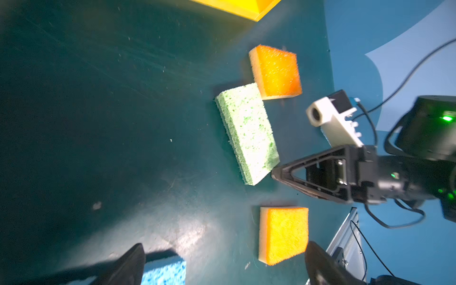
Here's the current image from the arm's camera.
how far ahead along the gripper direction is the green sponge located at (239, 102)
14.3 centimetres
How far ahead, along the approach direction, is the small orange sponge located at (284, 223) from the gripper fingers?
11.1 centimetres
Q: lateral offset of the small orange sponge located at (284, 223) from the end effector's fingertips.
right: 9.2 centimetres
Give the horizontal offset in the image from the fingertips to the green sponge located at (239, 102).
right: 2.1 centimetres
Does the hand have to go higher or lower in its camera image to point at the green sponge located at (239, 102)?
up
